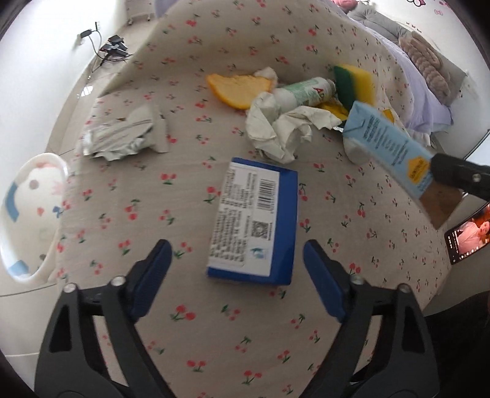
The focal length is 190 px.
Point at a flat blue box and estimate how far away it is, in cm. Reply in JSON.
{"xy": [254, 227], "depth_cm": 12.4}
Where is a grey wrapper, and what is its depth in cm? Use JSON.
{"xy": [126, 135], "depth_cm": 14.8}
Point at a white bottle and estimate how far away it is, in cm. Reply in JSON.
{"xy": [306, 93], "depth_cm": 19.2}
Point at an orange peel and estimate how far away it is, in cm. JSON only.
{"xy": [239, 87], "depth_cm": 19.7}
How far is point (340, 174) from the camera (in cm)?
18.7
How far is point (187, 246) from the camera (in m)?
0.13
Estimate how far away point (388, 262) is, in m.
0.15
